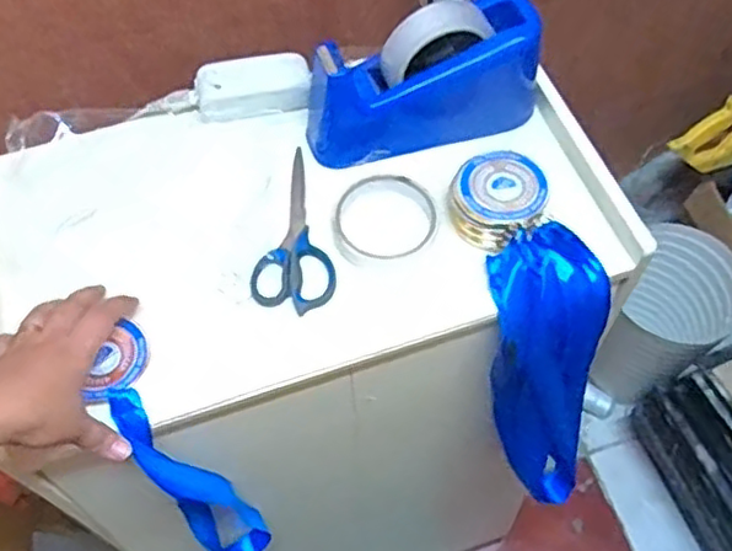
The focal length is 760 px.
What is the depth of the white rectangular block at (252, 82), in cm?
70.0
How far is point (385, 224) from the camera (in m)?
0.63
